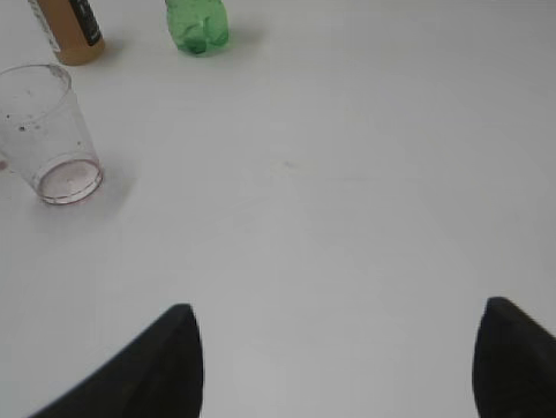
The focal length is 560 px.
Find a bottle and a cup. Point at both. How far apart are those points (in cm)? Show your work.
Bottle: pixel (58, 0), depth ~ 54.0 cm
Cup: pixel (27, 107), depth ~ 43.3 cm
Difference in the image plane ~ 12.8 cm
Depth difference = 54.0 - 43.3 = 10.7 cm
Total distance = sqrt(difference in the image plane**2 + depth difference**2) = sqrt(12.8**2 + 10.7**2) = 16.7 cm
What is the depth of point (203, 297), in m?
0.40
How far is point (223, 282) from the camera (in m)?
0.41
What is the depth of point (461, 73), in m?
0.55
